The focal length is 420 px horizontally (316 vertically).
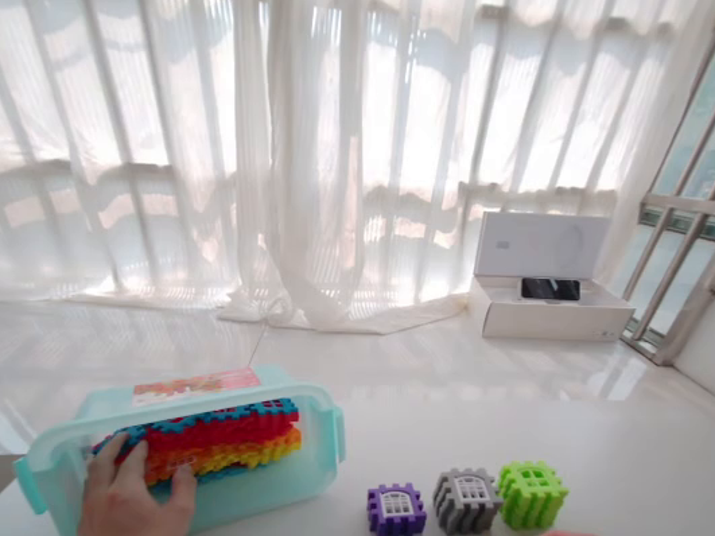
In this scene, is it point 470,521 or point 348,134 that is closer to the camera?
point 470,521

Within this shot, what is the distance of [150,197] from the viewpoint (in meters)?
1.098

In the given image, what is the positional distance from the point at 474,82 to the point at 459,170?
8.73 inches

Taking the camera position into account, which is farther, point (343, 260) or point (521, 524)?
point (343, 260)

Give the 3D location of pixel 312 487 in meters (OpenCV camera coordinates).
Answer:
(-0.051, 0.317, 0.422)

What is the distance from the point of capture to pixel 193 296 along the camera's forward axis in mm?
1159

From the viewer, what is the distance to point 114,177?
106.3 centimetres

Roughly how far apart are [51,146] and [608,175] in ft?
4.185

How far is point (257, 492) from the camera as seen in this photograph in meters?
0.422

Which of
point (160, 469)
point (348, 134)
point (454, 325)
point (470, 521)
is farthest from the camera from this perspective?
point (454, 325)

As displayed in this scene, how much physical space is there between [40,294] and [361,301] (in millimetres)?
838

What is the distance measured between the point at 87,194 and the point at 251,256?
39.9 cm

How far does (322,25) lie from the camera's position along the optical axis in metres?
0.916

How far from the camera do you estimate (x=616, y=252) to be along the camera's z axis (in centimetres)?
106.5

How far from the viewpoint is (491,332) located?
992 millimetres

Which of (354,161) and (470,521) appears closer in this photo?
(470,521)

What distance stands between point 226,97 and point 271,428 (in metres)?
0.872

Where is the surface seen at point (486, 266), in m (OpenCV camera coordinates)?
(0.354, -0.002, 1.157)

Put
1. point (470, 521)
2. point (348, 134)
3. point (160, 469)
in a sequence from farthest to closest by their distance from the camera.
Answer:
1. point (348, 134)
2. point (160, 469)
3. point (470, 521)

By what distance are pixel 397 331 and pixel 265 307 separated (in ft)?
1.109

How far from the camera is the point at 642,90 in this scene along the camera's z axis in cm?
97.0

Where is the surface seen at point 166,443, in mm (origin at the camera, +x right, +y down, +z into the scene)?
(-194, 234, 409)

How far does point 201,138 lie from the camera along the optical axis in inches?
39.26
